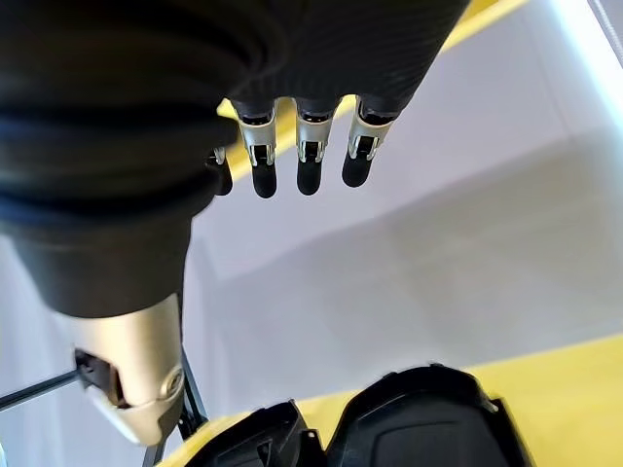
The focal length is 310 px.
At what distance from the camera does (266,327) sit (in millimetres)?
916

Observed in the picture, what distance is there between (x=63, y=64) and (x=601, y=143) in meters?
0.875

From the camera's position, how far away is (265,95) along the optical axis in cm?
7.6

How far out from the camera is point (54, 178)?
48mm

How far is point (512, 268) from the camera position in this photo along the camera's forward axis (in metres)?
0.669

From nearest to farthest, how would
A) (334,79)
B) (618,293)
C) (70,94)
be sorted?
(70,94)
(334,79)
(618,293)

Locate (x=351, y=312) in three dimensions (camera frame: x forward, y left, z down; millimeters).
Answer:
(804, -144, 169)

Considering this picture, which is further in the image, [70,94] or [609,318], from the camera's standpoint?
[609,318]

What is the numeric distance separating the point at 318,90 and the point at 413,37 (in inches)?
0.91

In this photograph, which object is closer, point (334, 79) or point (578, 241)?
point (334, 79)

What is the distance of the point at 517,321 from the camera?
26.23 inches

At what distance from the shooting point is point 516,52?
667mm

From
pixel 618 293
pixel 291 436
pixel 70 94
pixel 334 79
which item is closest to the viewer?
pixel 70 94

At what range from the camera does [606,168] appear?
606 millimetres

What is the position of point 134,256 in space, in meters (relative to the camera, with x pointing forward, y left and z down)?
(0.058, 0.031, 0.001)

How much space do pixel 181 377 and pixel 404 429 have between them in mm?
185

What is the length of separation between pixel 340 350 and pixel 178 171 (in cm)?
82.6

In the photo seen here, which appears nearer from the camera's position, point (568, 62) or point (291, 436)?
point (291, 436)

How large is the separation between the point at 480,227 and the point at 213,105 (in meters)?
0.761

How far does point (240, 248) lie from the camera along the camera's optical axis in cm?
94.2

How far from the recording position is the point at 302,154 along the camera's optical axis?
0.161 metres

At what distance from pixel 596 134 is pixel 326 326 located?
717 mm

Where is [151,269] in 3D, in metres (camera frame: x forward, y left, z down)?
(0.062, 0.029, 0.004)
